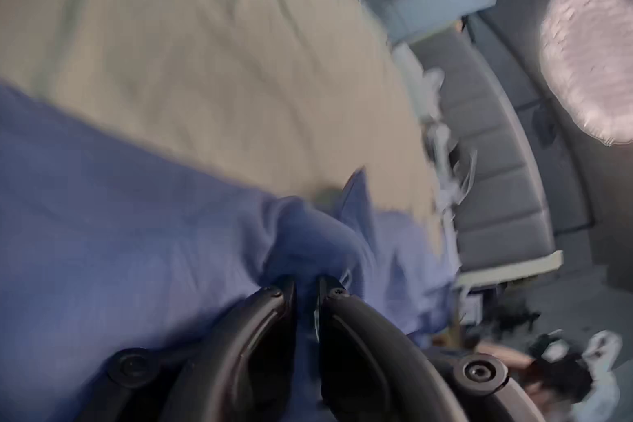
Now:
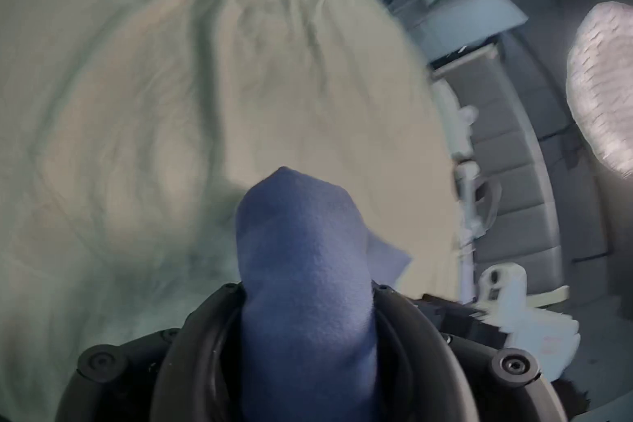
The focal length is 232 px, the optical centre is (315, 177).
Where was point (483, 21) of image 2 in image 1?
[450, 0]
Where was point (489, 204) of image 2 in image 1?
[465, 168]
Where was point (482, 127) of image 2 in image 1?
[451, 94]
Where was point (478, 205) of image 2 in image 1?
[453, 169]
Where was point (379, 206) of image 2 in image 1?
[309, 140]
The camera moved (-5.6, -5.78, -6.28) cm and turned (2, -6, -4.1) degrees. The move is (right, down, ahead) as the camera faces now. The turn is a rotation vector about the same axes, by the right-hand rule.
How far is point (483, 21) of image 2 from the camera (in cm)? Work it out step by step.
Match in image 1: (450, 0)
Lens distortion: too large to triangulate
Depth by eye: about 192.3 cm
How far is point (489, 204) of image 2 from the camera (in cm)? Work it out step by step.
Match in image 1: (465, 168)
Lens distortion: too large to triangulate
Depth by eye: about 64.9 cm
